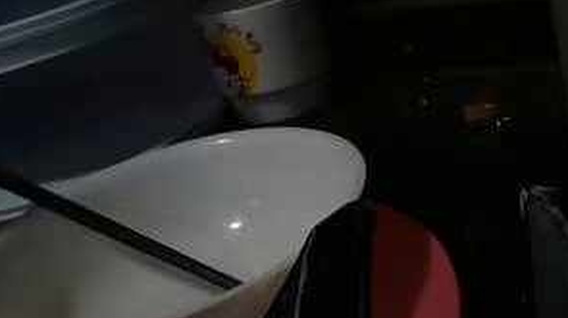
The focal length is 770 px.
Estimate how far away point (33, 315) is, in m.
0.29
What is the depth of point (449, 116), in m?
0.46
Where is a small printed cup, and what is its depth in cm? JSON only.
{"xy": [262, 29], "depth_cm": 48.7}
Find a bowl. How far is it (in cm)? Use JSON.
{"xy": [31, 311], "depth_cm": 28.8}
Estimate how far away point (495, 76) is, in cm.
50.3
